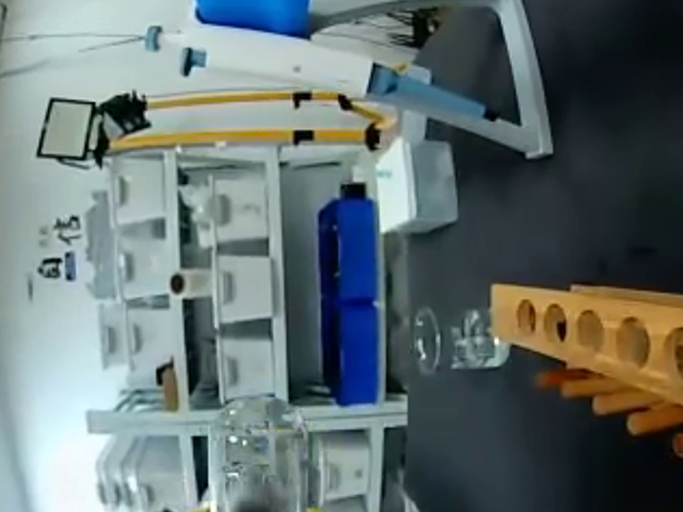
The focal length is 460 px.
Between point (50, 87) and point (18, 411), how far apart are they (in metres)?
1.965

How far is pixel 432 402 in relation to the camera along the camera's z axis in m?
0.629

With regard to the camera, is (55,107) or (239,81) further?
(239,81)

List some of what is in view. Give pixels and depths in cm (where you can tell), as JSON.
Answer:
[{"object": "small glass vessel", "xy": [462, 341]}, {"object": "test tube", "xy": [256, 495], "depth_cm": 9.7}]

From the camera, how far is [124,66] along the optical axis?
7.393 feet

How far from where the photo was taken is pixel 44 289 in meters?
2.158

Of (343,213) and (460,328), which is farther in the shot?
(343,213)

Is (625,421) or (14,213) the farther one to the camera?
(14,213)

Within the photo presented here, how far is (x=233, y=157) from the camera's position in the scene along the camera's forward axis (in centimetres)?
212.3

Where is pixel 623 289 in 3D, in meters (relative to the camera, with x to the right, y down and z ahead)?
(0.181, 0.011, 0.253)

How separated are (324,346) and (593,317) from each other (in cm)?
218.4

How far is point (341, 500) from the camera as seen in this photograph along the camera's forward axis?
193.7 cm

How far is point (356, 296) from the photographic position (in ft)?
6.020

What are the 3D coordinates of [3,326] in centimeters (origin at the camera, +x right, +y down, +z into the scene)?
(-193.9, 32.8, 210.4)

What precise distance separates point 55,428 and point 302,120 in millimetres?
2225

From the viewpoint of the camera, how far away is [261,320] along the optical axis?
1940 mm

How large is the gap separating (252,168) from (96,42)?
130.9cm

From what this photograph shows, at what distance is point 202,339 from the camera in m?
2.137
